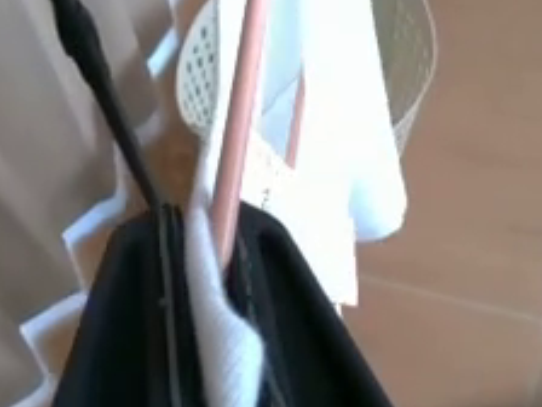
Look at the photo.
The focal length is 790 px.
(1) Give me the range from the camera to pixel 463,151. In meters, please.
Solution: 1.45 m
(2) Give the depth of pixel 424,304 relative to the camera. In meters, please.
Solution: 1.34 m
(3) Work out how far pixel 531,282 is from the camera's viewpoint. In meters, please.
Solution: 1.34 m
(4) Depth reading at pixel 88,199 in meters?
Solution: 1.35 m
